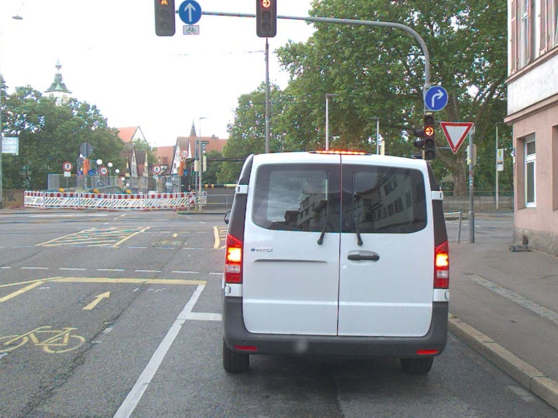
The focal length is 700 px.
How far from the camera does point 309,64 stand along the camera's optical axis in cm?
4406

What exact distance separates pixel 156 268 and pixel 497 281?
635 cm

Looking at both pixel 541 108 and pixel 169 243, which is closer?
pixel 541 108

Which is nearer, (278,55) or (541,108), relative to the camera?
(541,108)

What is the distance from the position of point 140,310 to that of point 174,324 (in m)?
1.04

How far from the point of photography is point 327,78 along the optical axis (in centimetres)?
4391

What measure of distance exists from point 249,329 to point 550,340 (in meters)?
3.63

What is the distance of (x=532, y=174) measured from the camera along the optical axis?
18.7m

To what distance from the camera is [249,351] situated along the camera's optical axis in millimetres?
5277

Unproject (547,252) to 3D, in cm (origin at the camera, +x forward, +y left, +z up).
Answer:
(1646, -635, -98)

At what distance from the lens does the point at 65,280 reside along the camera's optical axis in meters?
11.9

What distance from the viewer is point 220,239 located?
2092 centimetres

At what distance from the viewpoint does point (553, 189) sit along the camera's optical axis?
637 inches

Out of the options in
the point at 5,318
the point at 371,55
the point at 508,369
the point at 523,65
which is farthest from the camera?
the point at 371,55

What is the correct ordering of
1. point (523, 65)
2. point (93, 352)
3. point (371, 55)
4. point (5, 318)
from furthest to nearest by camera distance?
point (371, 55), point (523, 65), point (5, 318), point (93, 352)

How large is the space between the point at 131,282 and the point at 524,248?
10079 mm

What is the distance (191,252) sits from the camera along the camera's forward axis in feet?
55.8

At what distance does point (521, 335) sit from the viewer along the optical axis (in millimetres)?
7539

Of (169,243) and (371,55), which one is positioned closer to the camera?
(169,243)

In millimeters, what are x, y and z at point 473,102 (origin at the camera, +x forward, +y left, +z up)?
(48792, -13600, 7082)

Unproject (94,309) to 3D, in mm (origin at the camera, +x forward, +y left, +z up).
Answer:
(9408, 2445, -1262)

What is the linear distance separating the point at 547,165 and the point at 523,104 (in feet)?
7.38

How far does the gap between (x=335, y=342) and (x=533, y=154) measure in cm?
1464
